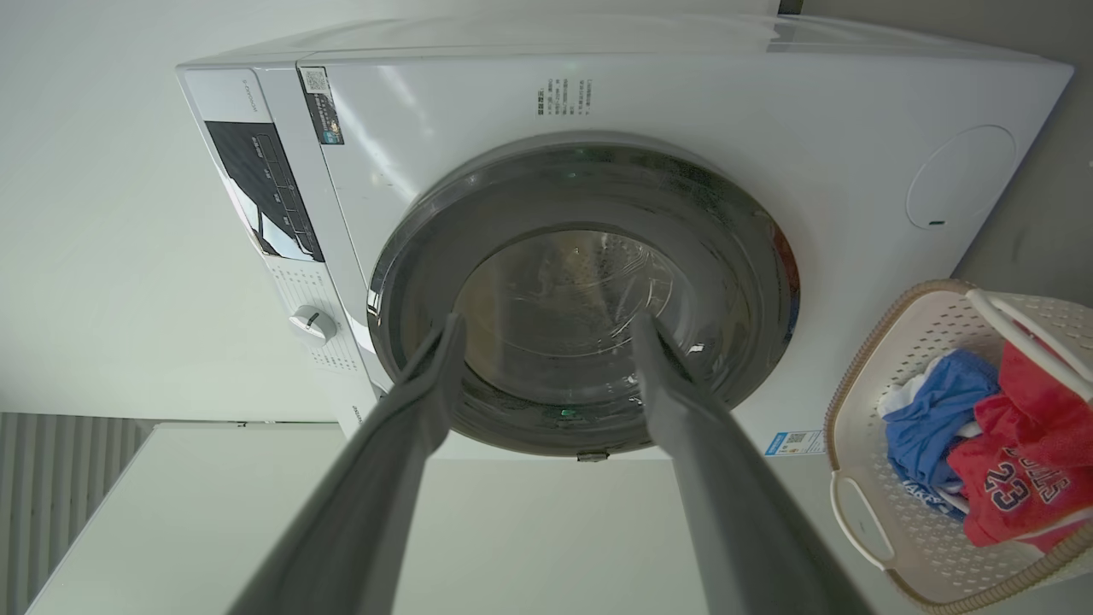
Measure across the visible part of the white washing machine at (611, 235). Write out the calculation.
Real size ≈ 81.0 cm
Endpoints: (249, 235), (973, 235)
Apparent size = 973 − 249 = 724 px
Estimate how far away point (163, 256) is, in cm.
117.7
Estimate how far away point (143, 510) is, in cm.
133.7
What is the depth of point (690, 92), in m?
0.362
